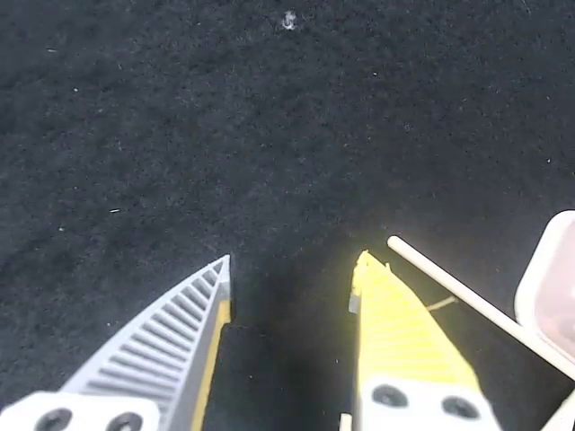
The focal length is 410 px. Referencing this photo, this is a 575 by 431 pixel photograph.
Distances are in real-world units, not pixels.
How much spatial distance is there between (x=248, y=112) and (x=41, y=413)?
0.476 ft

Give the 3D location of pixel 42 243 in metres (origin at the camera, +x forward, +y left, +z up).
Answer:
(0.156, 0.089, -0.013)

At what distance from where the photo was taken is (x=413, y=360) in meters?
0.088

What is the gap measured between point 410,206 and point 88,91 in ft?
0.497

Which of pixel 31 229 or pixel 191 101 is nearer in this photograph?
pixel 31 229

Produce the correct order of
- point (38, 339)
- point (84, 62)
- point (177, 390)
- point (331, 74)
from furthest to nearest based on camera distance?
point (331, 74), point (84, 62), point (38, 339), point (177, 390)

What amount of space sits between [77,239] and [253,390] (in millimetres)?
90

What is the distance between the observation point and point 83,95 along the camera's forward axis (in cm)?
17.3

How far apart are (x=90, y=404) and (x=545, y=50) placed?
10.86 inches

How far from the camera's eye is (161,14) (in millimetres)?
190

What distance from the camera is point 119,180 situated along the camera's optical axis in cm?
16.8

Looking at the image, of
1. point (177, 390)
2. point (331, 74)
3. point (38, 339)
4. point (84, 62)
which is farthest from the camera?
point (331, 74)

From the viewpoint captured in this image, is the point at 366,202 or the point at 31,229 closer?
the point at 31,229

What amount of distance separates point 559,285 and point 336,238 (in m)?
0.098

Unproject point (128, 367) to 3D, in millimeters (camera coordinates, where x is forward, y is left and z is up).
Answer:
(85, 31, -33)

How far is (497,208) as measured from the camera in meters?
0.200

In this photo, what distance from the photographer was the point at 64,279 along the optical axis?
0.155 m

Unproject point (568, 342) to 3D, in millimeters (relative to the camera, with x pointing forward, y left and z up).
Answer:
(171, -122, -55)

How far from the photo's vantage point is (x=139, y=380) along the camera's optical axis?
8.2 cm

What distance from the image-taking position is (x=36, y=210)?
6.24 inches

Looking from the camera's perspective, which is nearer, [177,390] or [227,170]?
[177,390]

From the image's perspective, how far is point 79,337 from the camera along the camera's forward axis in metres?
0.151
